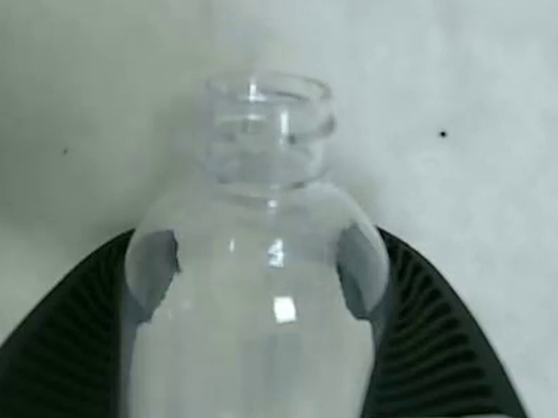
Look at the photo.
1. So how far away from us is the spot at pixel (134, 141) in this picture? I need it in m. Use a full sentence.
The range from the camera to the spot at pixel (134, 141) is 0.120 meters.
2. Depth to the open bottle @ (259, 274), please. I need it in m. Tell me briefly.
The open bottle @ (259, 274) is at a depth of 0.125 meters.
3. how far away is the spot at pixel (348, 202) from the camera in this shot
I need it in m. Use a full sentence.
In this image, the depth of the spot at pixel (348, 202) is roughly 0.123 meters.
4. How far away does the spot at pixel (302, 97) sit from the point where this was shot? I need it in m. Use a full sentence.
The camera sees the spot at pixel (302, 97) at a depth of 0.114 meters.
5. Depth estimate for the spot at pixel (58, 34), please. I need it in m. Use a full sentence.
Judging by eye, the spot at pixel (58, 34) is 0.110 meters from the camera.
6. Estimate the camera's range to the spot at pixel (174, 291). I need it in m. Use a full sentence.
The distance from the camera to the spot at pixel (174, 291) is 0.126 meters.
